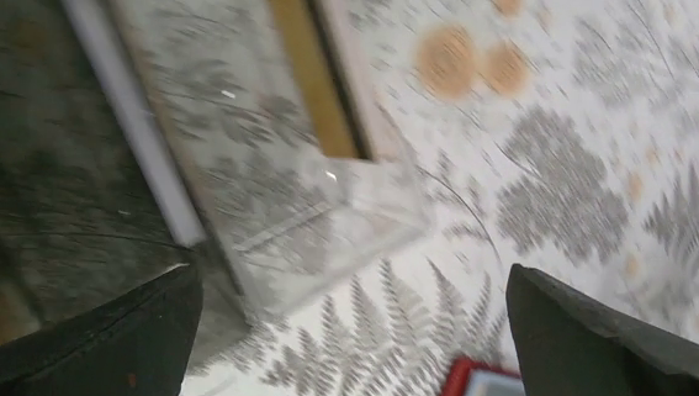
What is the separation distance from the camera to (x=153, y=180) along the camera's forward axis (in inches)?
6.67

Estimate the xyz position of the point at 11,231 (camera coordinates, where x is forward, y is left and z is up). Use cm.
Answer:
(20.7, 13.1, -1.3)

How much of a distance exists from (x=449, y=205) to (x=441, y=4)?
0.11m

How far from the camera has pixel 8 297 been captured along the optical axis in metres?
0.21

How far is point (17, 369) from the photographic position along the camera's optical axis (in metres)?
0.07

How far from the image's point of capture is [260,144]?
24.7 cm

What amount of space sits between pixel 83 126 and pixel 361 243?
0.14 meters

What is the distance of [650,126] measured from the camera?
364 millimetres

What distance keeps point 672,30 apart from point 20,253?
40.9 centimetres

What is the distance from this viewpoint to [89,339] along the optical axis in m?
0.09

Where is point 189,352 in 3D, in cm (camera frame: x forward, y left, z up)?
(13.7, 4.1, -4.0)

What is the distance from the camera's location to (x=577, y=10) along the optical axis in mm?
321

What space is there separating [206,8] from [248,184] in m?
0.08

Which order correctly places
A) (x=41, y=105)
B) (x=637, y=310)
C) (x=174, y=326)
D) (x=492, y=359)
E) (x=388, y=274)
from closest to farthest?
1. (x=174, y=326)
2. (x=41, y=105)
3. (x=388, y=274)
4. (x=492, y=359)
5. (x=637, y=310)

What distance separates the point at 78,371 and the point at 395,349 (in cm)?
22.8

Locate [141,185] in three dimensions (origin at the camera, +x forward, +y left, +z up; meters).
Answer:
(0.226, 0.088, 0.005)

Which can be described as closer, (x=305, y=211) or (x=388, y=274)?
(x=305, y=211)

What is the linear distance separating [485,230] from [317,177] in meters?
0.11

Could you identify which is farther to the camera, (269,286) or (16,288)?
(269,286)

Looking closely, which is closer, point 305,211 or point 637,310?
point 305,211

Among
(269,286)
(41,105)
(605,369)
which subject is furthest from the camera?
(269,286)

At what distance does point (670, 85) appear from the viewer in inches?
14.49

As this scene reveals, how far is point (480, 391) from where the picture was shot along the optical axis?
31.0 cm
